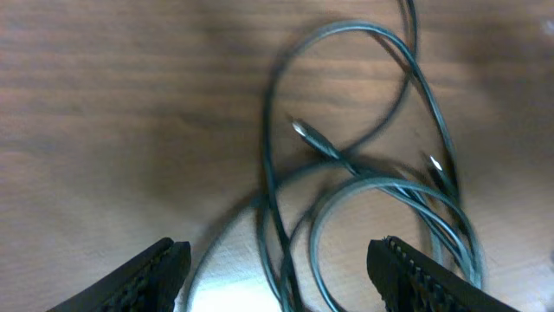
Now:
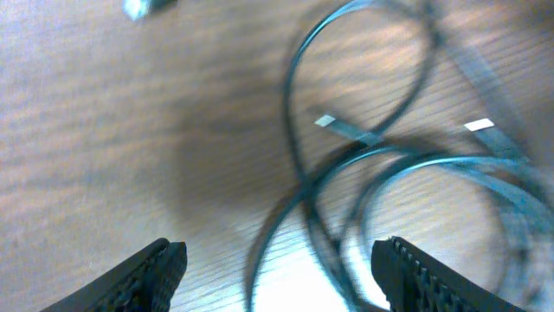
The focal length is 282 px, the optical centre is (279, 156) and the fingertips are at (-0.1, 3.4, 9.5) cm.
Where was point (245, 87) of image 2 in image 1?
[228, 85]
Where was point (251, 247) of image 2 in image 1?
[203, 236]
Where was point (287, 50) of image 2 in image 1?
[276, 58]
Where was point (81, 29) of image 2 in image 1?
out of view
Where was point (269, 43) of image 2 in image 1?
[260, 48]
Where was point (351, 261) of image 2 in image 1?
[299, 258]
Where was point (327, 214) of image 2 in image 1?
[283, 213]
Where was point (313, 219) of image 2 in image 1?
[269, 217]
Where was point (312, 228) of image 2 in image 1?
[267, 224]
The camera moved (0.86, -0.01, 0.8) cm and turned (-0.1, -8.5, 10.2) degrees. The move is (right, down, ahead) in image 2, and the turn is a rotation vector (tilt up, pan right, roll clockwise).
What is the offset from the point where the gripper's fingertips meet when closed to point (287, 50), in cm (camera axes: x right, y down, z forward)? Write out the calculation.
Same point in image 1: (276, 58)
Lens distortion: small
With the camera's turn undone = (276, 58) rotated by (0.1, 8.5, -10.2) degrees = (300, 55)
Parallax in x = 300 − 287 = 13 px
Pixels from centre = 300 − 279 = 21 px
Depth = (focal length × move right − pixels from centre × move ahead) / parallax = (282 × 0.86 − 21 × 0.8) / 13 = (242.52 − 16.8) / 13 = 225.72 / 13 = 17.4 cm
Right of the camera = (x − centre x) × depth / focal length = (287 − 279) × 17.4 / 282 = 0.5 cm
Down from the camera = (y − centre y) × depth / focal length = (50 − 156) × 17.4 / 282 = -6.5 cm
From the fingertips = (right, down, depth) − fingertips = (0.5, -6.5, 17.4) − (-0.1, 3.4, 9.5) = (0.6, -9.9, 7.9) cm
If I closed now, would that point be between the fingertips? no
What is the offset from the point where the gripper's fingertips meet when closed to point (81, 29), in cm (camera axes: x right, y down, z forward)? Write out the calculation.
Same point in image 1: out of view, so can't triangulate
Depth ≈ 17.0 cm
Right of the camera ≈ -12.1 cm
Down from the camera ≈ -7.8 cm
From the fingertips = (right, down, depth) − fingertips = (-12.1, -7.8, 17.0) − (-0.1, 3.4, 9.5) = (-12.0, -11.2, 7.5) cm
If I closed now, would that point be between the fingertips? no
